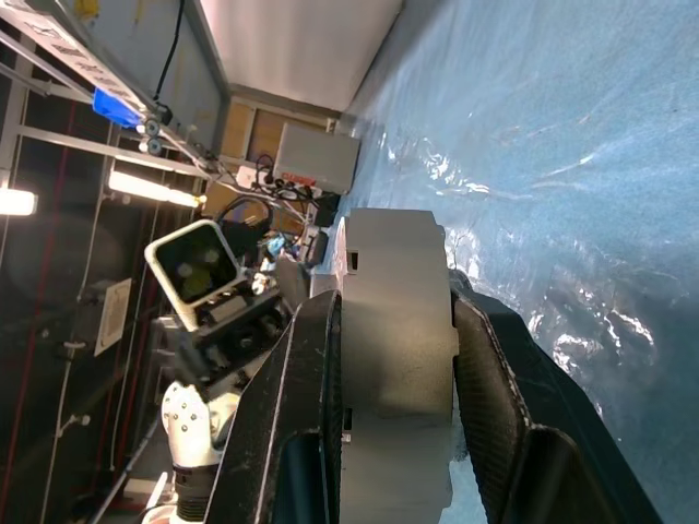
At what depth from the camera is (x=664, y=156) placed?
143mm

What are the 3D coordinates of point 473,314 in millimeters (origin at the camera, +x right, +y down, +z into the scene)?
(24, 9, 79)

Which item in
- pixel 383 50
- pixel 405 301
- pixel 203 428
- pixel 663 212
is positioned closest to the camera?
pixel 405 301

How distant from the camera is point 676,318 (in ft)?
0.408

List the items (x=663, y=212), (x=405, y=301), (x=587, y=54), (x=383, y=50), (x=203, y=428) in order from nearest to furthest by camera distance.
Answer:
1. (x=405, y=301)
2. (x=663, y=212)
3. (x=587, y=54)
4. (x=203, y=428)
5. (x=383, y=50)

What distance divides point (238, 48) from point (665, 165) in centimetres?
107.3

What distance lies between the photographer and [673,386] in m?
0.121

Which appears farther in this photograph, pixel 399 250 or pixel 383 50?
pixel 383 50

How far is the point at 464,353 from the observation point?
81mm

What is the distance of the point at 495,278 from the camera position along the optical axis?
0.751ft

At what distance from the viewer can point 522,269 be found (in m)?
0.206

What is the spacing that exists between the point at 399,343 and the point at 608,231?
0.388ft

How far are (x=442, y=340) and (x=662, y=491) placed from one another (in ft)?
0.295

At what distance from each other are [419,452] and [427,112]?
1.335 ft

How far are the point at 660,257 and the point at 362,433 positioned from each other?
11.4 centimetres

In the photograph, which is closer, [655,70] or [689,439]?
[689,439]

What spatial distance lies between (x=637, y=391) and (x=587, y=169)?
0.093 meters

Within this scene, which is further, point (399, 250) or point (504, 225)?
point (504, 225)

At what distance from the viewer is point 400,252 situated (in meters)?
0.095

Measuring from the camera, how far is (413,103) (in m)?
0.508

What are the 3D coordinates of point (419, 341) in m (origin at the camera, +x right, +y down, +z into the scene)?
(0.015, 0.015, 0.084)

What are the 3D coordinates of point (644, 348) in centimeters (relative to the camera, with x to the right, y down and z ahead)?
(9.3, 2.6, 13.2)

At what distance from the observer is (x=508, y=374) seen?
66 millimetres
